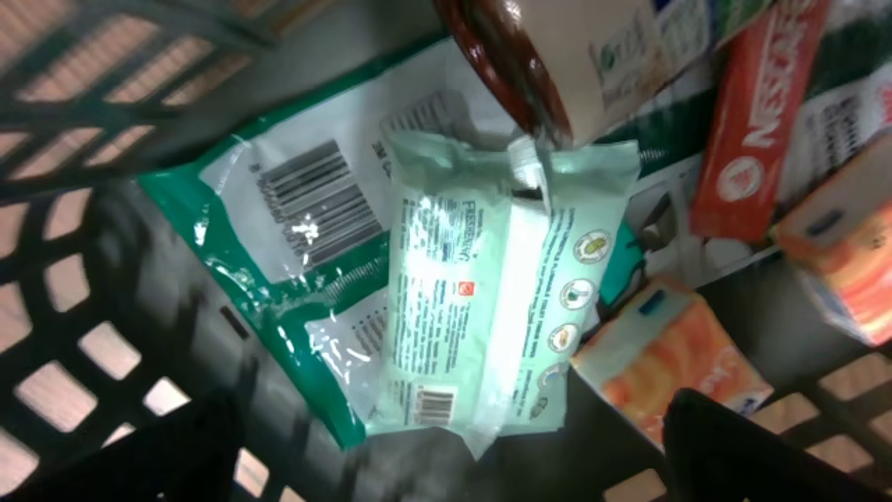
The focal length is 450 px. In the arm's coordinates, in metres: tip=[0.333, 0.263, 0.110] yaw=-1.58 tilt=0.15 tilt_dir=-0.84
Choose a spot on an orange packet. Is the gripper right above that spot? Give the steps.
Orange packet: at (661, 350)
Spot straight below the gripper: (426, 292)
Gap right in the image ≈ 0.085 m
Gap up in the image ≈ -0.025 m
Image right, in the arm's axes = (cos(yaw), sin(yaw)) = (cos(-1.58), sin(-1.58)) = (-0.009, -1.000)
Image up, in the arm's axes = (-sin(yaw), cos(yaw)) = (1.000, -0.009)
Move = gap right × image right + gap up × image up = 0.085 × (-0.009, -1.000) + (-0.025) × (1.000, -0.009) = (-0.026, -0.085) m
Goal = tip + move = (0.333, 0.263) + (-0.026, -0.085) = (0.307, 0.178) m
Distance to move = √((-0.026)² + (-0.085)²) = 0.089 m
Lined up (within 0.02 m)? 0.089 ≥ 0.02, so no
